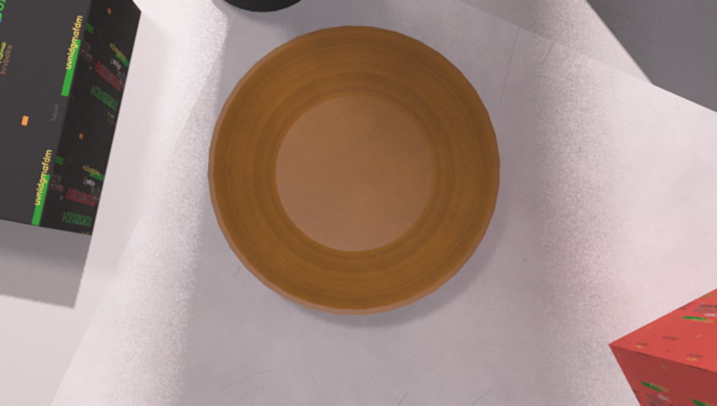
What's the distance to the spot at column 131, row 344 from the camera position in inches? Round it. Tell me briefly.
It's 17 in away.
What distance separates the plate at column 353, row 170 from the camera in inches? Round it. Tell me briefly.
About 17 in from the camera.
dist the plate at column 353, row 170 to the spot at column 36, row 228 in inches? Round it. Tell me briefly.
Approximately 7 in.
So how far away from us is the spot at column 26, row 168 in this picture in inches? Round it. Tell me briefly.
Somewhere near 15 in.
